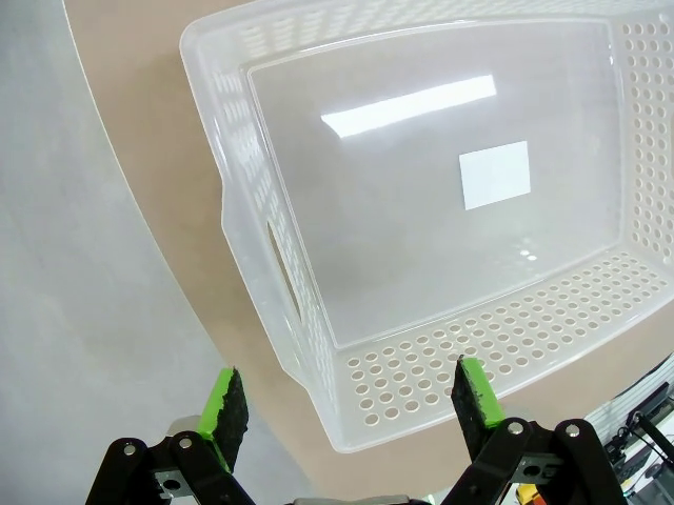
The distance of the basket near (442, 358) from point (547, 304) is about 8.6 cm.
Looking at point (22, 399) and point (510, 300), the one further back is point (22, 399).
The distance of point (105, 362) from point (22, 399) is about 59.3 cm.
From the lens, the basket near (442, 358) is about 22.5 cm away.
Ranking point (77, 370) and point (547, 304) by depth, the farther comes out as point (77, 370).
